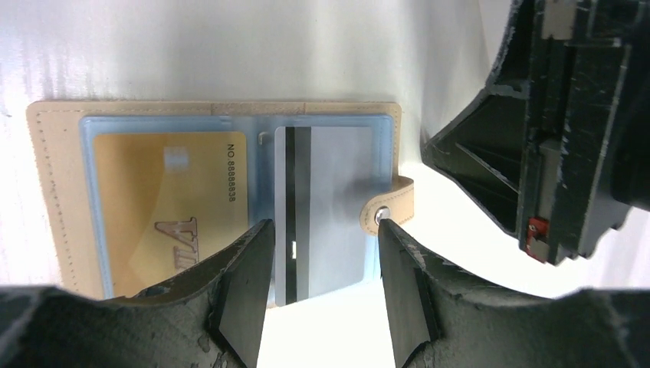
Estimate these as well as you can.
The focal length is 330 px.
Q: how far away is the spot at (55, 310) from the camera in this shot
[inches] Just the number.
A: 1.4
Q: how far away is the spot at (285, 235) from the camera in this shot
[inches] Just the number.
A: 6.1
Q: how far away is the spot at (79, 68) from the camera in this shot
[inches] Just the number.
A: 4.5
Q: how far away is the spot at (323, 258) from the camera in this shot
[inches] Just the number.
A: 6.7
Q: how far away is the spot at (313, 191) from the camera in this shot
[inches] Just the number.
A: 6.2
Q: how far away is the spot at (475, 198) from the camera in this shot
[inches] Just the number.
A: 6.3
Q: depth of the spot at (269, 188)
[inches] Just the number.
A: 5.9
